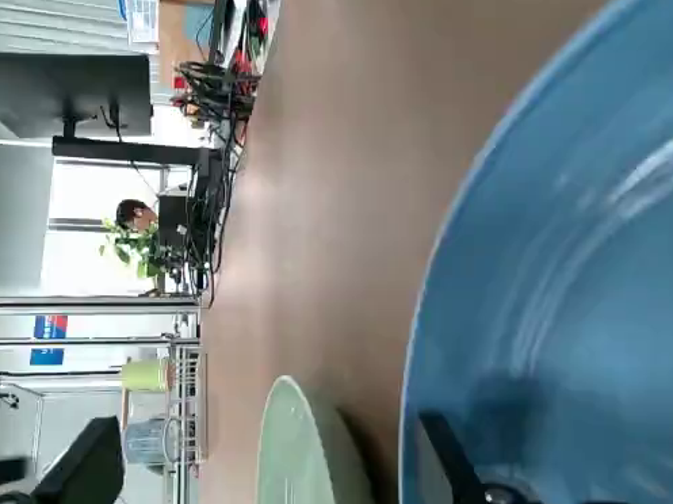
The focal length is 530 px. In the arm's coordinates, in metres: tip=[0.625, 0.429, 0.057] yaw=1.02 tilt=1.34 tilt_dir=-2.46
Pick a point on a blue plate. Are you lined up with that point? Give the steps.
Blue plate: pixel (573, 348)
Where the gripper would land, going straight down: (459, 412)
Gap right in the picture ≈ 0.057 m
Gap up in the picture ≈ 0.020 m
Picture right, in the arm's axes = (cos(yaw), sin(yaw)) = (cos(1.02), sin(1.02)) = (0.523, 0.852)
Picture up, in the arm's axes = (-sin(yaw), cos(yaw)) = (-0.852, 0.523)
Move = gap right × picture right + gap up × picture up = 0.057 × (0.523, 0.852) + 0.020 × (-0.852, 0.523) = (0.013, 0.059) m
Goal = tip + move = (0.625, 0.429) + (0.013, 0.059) = (0.638, 0.488) m
Length of the move = √(0.013² + 0.059²) = 0.060 m
Lined up (within 0.02 m)? 0.060 ≥ 0.02, so no
